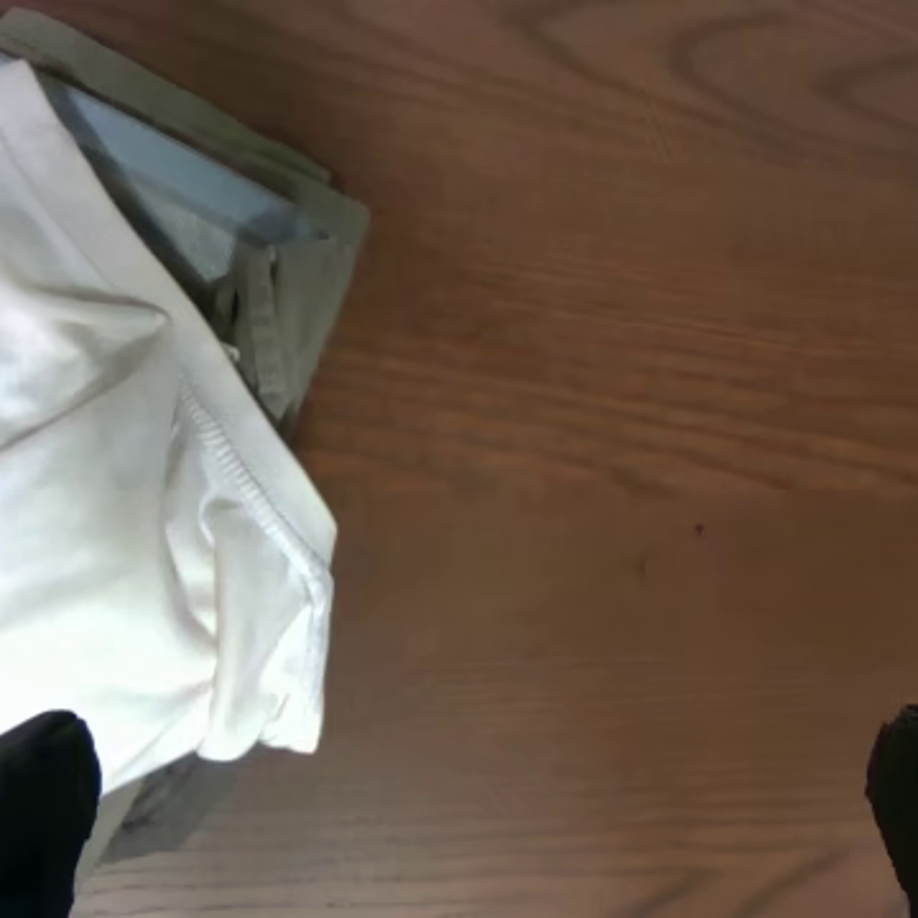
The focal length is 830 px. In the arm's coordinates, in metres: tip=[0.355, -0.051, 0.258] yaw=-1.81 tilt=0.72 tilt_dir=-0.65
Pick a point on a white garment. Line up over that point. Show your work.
White garment: pixel (3, 526)
Spot straight below the gripper: (293, 664)
Gap right in the picture ≈ -0.082 m
Gap up in the picture ≈ 0.039 m
Picture right, in the arm's axes = (cos(yaw), sin(yaw)) = (cos(-1.81), sin(-1.81)) = (-0.237, -0.972)
Picture up, in the arm's axes = (-sin(yaw), cos(yaw)) = (0.972, -0.237)
Move = gap right * picture right + gap up * picture up = -0.082 * (-0.237, -0.972) + 0.039 * (0.972, -0.237) = (0.057, 0.070) m
Goal = tip + move = (0.355, -0.051) + (0.057, 0.070) = (0.412, 0.019) m
Distance to move = sqrt(0.057^2 + 0.070^2) = 0.090 m
Lined up to begin with (within 0.02 m)? 0.090 >= 0.02, so no
